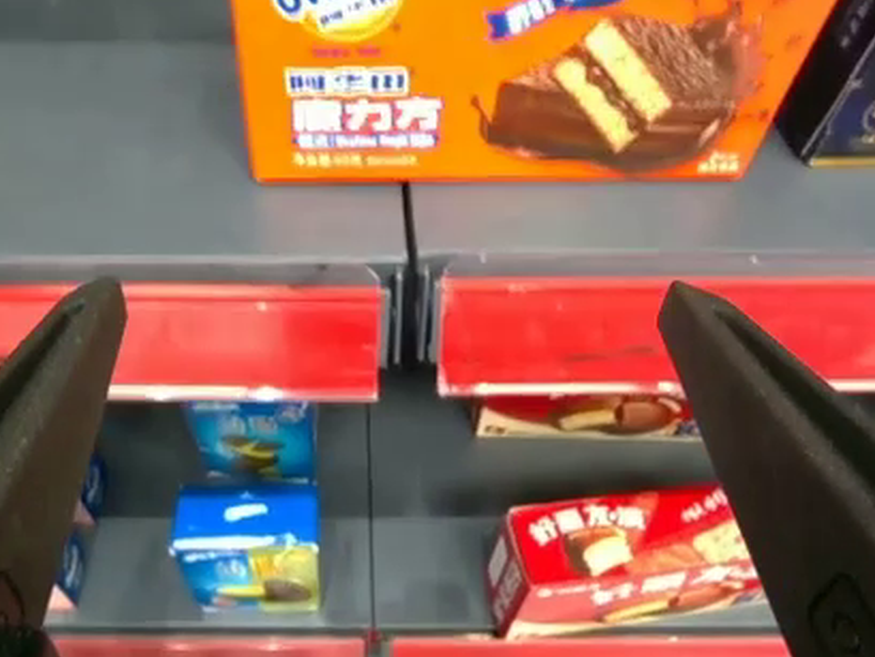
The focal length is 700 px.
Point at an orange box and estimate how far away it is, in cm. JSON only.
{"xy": [452, 56], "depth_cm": 20.9}
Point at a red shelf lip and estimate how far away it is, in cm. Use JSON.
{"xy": [229, 341], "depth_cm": 22.4}
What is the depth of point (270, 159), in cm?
23.6
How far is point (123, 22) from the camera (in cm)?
32.0
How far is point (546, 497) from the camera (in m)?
0.607
